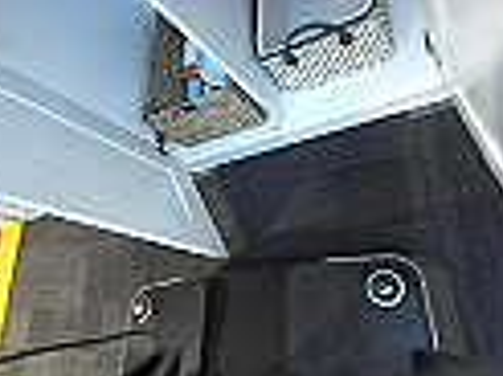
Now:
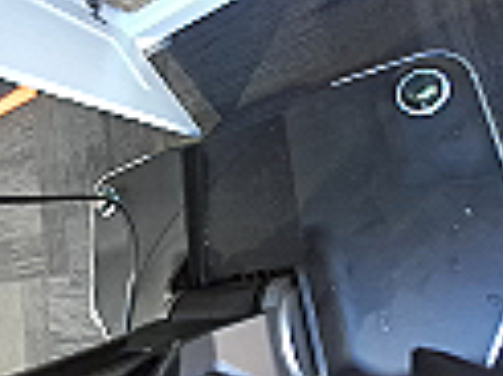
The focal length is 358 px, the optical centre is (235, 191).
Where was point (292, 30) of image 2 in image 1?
[313, 185]
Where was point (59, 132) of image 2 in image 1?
hidden
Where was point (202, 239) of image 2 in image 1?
[211, 361]
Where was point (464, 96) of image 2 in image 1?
[414, 299]
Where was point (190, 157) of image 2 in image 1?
[214, 288]
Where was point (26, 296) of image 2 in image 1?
[56, 365]
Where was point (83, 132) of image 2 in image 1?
hidden
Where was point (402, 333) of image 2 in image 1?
out of view
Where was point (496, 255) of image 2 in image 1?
out of view
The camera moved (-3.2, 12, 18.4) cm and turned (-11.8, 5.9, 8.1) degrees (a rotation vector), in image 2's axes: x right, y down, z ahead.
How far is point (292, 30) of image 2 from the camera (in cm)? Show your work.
Same point in image 1: (313, 185)
Lens distortion: small
Without the rotation = (313, 185) rotated by (11.8, -5.9, -8.1) degrees = (270, 102)
Shift in y = 102 - 30 = 72 px
Pixels from centre = 102 - 191 = -89 px
Depth = (focal length × move down - pixels from centre × move ahead) / shift = (358 × 12 - (-89) × 18.4) / 72 = (4296 - (-1637.6)) / 72 = 5933.6 / 72 = 82.4 cm
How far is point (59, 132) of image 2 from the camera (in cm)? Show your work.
Same point in image 1: hidden, so can't triangulate
Depth ≈ 118.4 cm
